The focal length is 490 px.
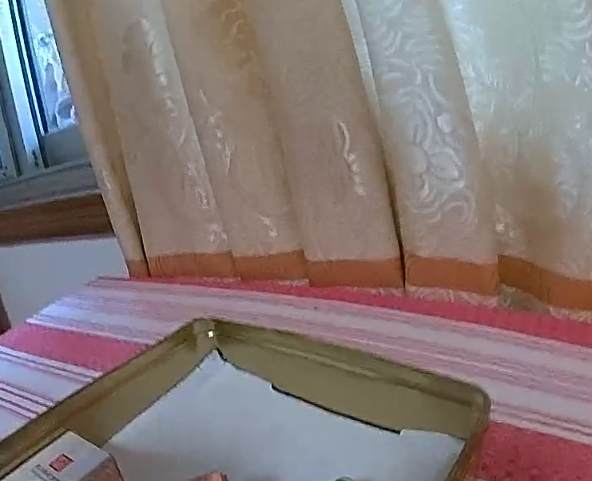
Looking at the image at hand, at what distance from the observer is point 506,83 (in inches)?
14.50

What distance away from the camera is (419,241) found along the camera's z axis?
425 millimetres

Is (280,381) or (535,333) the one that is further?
(535,333)

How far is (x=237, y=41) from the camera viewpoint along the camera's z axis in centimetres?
43.0

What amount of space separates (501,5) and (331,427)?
13.79 inches

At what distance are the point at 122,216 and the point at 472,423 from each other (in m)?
0.468

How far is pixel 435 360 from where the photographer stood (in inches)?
13.32

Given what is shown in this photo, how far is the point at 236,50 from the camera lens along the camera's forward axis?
432 millimetres

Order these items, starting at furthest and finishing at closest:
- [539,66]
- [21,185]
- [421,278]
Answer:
1. [21,185]
2. [421,278]
3. [539,66]

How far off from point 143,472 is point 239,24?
0.382 metres

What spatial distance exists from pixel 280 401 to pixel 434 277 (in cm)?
20.7

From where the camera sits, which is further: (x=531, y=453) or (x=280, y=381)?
(x=280, y=381)

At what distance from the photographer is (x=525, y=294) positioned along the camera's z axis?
40.9 cm

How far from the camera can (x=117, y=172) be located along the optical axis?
0.543 metres

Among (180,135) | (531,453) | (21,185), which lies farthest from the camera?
(21,185)

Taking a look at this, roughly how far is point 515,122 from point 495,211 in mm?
80

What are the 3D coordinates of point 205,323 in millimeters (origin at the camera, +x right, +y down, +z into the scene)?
(-58, 53, 310)

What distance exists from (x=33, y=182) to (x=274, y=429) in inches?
27.02

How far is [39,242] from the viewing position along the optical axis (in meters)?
0.724

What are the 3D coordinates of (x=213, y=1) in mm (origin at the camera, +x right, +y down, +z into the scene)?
(-65, -229, 417)

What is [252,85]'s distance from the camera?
1.450 feet

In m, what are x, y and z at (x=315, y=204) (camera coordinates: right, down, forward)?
(0.018, -0.034, 0.456)

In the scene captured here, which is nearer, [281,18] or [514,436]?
[514,436]
